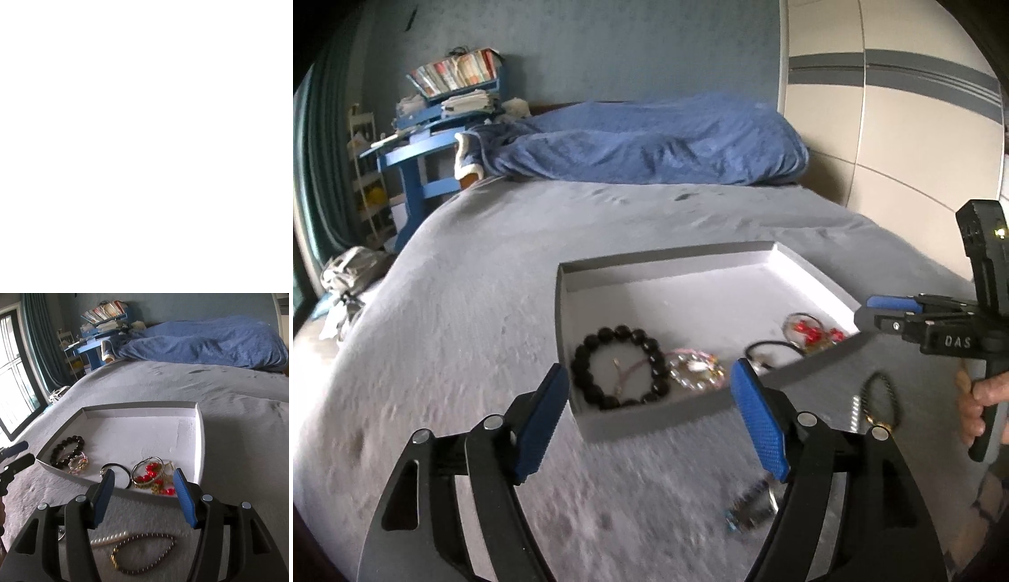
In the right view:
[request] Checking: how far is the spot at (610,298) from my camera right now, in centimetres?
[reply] 29.6 cm
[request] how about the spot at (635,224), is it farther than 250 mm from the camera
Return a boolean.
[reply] true
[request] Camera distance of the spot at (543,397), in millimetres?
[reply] 86 mm
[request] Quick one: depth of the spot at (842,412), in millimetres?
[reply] 172 mm
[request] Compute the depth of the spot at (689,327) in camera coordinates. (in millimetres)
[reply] 261 mm
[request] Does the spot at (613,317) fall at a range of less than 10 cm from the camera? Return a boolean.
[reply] false
